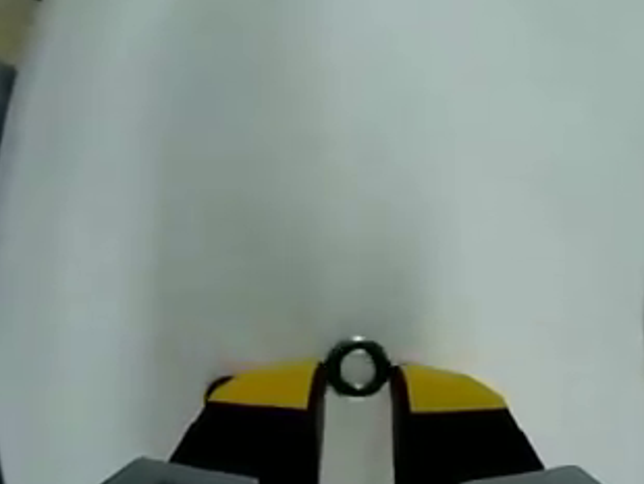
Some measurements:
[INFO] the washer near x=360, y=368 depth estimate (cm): 12.9
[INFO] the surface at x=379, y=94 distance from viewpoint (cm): 13.9
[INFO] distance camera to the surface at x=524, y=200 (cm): 13.3
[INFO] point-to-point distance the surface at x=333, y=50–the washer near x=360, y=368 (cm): 10.5
